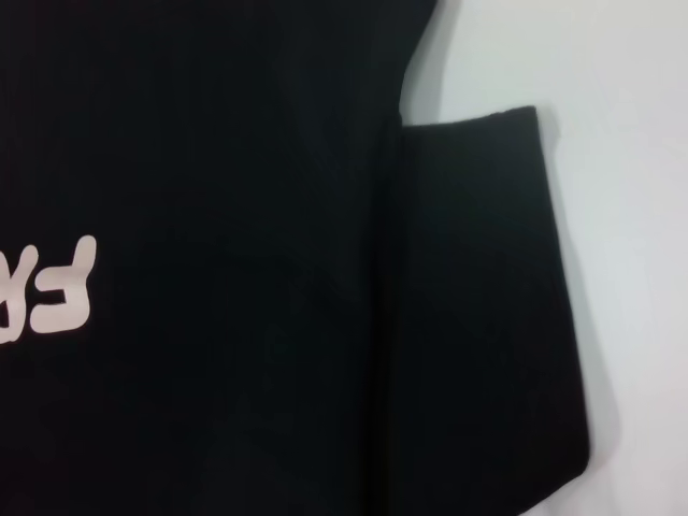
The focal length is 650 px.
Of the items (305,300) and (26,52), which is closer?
(305,300)

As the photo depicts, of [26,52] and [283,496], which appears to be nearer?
[283,496]

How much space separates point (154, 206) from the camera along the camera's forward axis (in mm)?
311

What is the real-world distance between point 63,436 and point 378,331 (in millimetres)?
152

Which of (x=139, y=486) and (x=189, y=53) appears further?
(x=189, y=53)

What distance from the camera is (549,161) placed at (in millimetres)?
245

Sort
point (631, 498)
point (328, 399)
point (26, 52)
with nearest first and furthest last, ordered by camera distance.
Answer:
point (631, 498) → point (328, 399) → point (26, 52)

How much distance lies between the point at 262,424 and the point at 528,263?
0.391ft

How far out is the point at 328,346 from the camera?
255 millimetres

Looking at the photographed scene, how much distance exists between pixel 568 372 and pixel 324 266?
10.2 centimetres

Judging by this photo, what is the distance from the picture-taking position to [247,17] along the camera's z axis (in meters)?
0.323

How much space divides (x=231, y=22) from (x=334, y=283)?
0.153 m

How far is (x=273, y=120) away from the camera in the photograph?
0.298 meters

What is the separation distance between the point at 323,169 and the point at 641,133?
0.124 metres

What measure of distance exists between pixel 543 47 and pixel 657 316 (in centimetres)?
11.3

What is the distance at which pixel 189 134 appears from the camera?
315mm

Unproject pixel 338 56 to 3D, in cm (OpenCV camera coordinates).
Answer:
(-0.6, -9.1, 29.2)

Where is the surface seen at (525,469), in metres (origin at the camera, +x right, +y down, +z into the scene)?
(0.058, 0.070, 0.218)

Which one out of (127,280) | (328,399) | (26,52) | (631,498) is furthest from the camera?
(26,52)

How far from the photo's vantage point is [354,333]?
0.253 m

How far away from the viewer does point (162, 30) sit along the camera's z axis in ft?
1.125

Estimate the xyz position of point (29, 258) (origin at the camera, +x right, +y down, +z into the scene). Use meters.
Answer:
(-0.161, 0.000, 0.330)

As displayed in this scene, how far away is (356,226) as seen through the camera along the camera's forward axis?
0.264 metres
